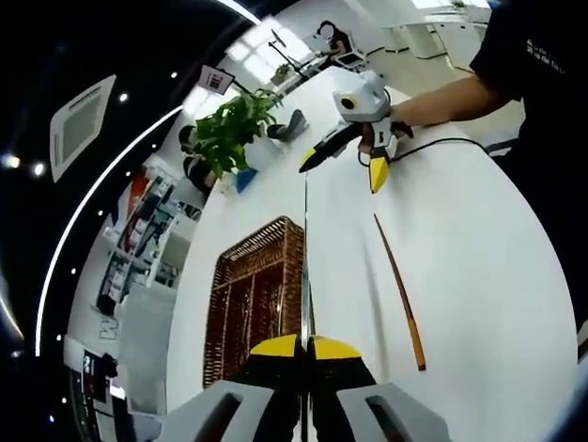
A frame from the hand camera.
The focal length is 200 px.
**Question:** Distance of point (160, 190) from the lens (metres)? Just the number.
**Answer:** 3.966

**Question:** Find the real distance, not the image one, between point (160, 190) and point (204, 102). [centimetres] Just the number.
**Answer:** 232.7

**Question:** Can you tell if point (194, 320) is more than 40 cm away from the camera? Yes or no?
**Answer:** Yes

